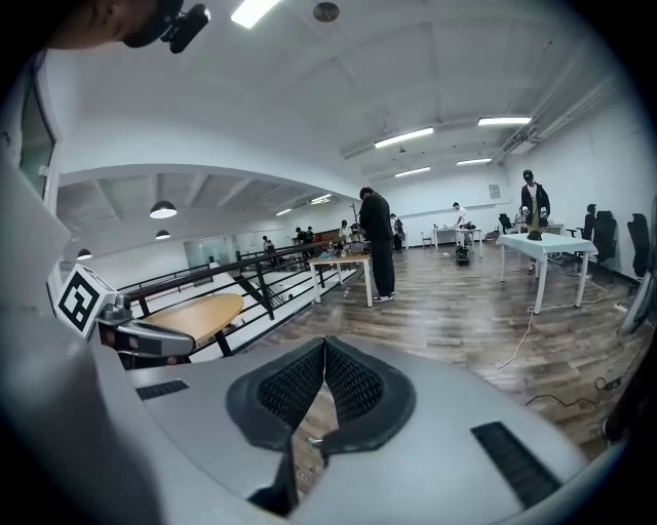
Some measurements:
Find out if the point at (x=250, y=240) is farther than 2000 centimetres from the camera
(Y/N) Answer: N
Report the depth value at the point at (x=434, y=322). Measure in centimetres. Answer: 145.4 centimetres from the camera.
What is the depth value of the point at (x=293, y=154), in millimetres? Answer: Around 2538 millimetres.
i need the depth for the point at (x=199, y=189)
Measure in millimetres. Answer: Maybe 4296 millimetres.
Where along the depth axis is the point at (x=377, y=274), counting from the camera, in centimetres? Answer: 218.9 centimetres.
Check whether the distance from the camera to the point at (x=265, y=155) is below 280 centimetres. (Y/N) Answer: Y
